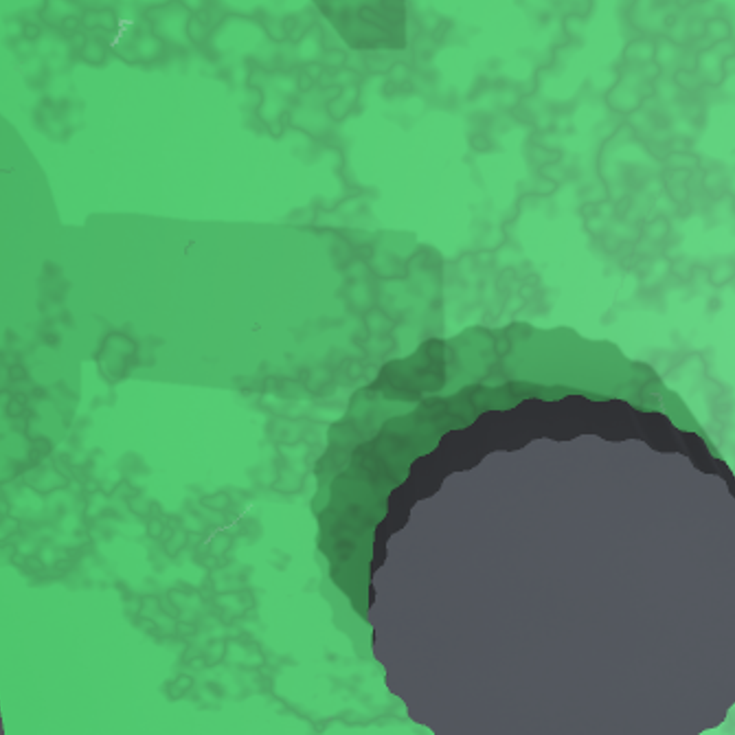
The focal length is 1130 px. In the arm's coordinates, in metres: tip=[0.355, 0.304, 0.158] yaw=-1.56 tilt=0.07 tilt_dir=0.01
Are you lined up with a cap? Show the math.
Cap: pixel (571, 578)
Where the gripper would land: (395, 402)
Gap right in the picture: about 0.026 m
Gap up in the picture: about -0.021 m
Picture right, in the arm's axes = (cos(yaw), sin(yaw)) = (cos(-1.56), sin(-1.56)) = (0.011, -1.000)
Picture up, in the arm's axes = (-sin(yaw), cos(yaw)) = (1.000, 0.011)
Move = gap right * picture right + gap up * picture up = 0.026 * (0.011, -1.000) + (-0.021) * (1.000, 0.011) = (-0.021, -0.026) m
Goal = tip + move = (0.355, 0.304) + (-0.021, -0.026) = (0.334, 0.278) m
Length of the move = sqrt((-0.021)^2 + (-0.026)^2) = 0.033 m
Lined up (within 0.02 m)? 0.033 >= 0.02, so no
